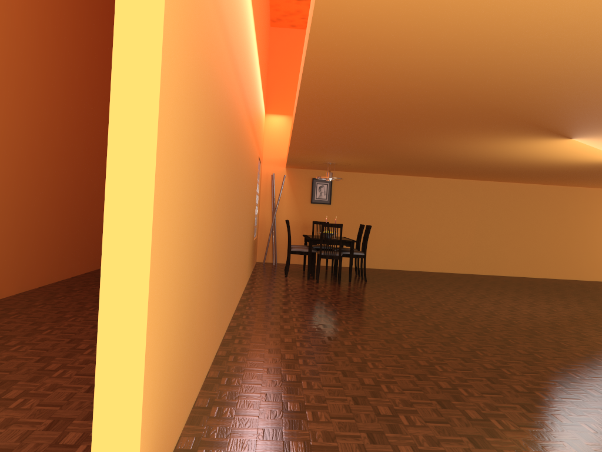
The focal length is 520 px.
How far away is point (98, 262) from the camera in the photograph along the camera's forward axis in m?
6.95

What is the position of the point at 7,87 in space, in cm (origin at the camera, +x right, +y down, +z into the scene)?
(-248, -117, 442)

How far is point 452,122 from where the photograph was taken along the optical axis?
4.26 m

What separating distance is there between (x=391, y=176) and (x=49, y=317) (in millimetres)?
6740

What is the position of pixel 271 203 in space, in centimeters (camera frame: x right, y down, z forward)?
(-53, -40, 934)

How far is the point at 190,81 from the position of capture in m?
1.79

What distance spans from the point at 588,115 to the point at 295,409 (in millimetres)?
2958

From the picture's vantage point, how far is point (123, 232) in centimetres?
136

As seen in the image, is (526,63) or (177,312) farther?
(526,63)

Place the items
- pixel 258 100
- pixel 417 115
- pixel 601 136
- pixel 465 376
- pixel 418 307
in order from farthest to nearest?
pixel 258 100 → pixel 418 307 → pixel 601 136 → pixel 417 115 → pixel 465 376

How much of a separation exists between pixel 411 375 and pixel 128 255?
210 centimetres

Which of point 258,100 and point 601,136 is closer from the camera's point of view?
point 601,136

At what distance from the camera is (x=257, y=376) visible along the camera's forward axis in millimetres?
2792

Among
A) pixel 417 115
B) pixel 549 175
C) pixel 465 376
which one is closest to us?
pixel 465 376

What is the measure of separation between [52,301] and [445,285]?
17.0 ft

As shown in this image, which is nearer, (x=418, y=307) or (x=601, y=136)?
(x=601, y=136)

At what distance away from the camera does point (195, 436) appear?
2009mm

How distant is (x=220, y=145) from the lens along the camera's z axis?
2.75 metres

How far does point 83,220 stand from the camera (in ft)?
20.7

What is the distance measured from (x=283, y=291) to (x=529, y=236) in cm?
570

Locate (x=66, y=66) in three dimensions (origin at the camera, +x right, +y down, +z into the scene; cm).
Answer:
(-250, -169, 556)

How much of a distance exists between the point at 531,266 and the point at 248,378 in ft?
26.9

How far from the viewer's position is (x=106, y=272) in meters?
1.36
